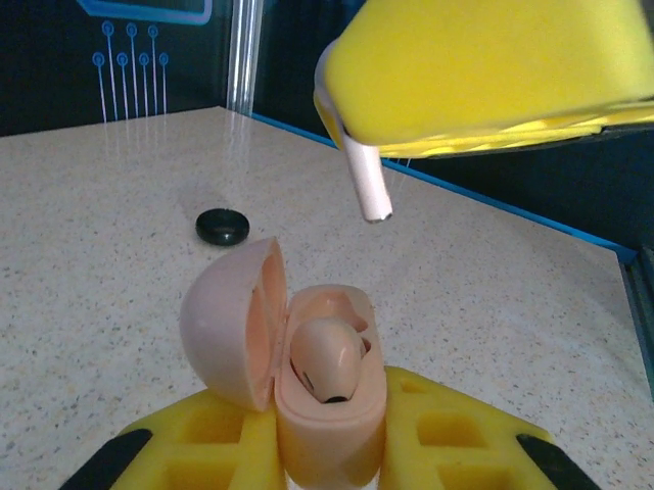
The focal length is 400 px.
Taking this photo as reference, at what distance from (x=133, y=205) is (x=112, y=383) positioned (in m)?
0.220

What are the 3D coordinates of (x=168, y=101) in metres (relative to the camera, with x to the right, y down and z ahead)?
(-0.269, -0.242, 0.669)

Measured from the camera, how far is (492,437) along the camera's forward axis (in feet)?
0.199

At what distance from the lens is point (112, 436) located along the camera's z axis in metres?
0.201

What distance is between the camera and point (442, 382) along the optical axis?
0.275 meters

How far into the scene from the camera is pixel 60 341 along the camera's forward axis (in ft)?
0.799

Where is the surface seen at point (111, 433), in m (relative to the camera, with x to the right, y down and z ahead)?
(-0.110, 0.097, 0.202)

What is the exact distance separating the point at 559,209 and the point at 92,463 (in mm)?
672

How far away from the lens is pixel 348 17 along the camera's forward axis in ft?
2.134

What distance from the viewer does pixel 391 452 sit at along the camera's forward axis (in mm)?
60

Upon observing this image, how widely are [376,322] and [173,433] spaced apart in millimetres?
264

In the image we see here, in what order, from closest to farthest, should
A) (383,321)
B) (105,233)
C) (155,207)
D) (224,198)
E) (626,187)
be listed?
(383,321)
(105,233)
(155,207)
(224,198)
(626,187)

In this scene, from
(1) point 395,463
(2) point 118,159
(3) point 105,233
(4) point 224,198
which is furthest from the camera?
(2) point 118,159

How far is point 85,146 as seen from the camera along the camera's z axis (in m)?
0.495

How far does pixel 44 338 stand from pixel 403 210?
0.396 metres

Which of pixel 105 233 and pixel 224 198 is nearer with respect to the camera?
pixel 105 233

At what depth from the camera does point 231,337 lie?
0.062 m

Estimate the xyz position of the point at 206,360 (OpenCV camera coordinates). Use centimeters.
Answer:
(-1.9, 1.9, 6.4)

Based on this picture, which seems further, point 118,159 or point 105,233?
point 118,159

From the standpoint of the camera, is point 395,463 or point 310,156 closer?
point 395,463

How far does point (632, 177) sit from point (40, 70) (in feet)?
2.572

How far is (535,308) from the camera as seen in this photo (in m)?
0.376

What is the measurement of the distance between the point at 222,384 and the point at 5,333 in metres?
0.254
